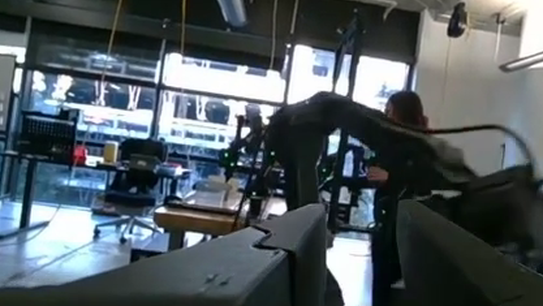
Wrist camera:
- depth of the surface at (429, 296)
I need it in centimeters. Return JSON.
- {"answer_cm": 8}
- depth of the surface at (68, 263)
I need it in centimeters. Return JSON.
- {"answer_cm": 334}
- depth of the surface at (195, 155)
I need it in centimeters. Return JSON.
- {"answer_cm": 447}
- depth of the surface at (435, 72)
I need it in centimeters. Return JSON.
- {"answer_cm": 454}
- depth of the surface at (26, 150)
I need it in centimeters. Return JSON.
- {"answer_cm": 383}
